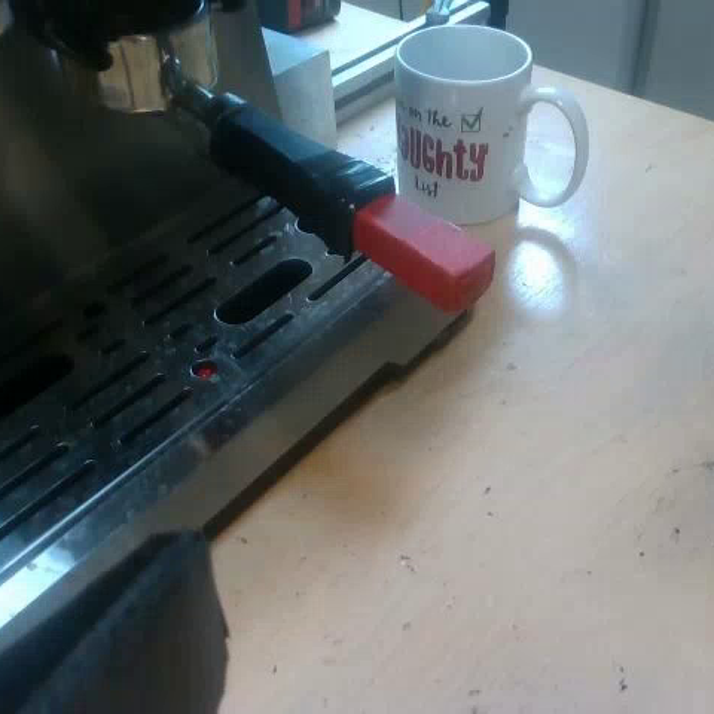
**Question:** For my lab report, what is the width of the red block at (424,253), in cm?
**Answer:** About 2.6cm across.

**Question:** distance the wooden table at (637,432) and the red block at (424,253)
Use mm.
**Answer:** My estimate is 192mm.

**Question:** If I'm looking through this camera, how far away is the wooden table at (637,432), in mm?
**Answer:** Around 440mm.

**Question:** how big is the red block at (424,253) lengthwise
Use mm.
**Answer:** around 52mm

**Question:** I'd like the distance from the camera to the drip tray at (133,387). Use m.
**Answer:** Approximately 0.375m.

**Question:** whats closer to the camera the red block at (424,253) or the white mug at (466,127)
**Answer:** The red block sits closer.

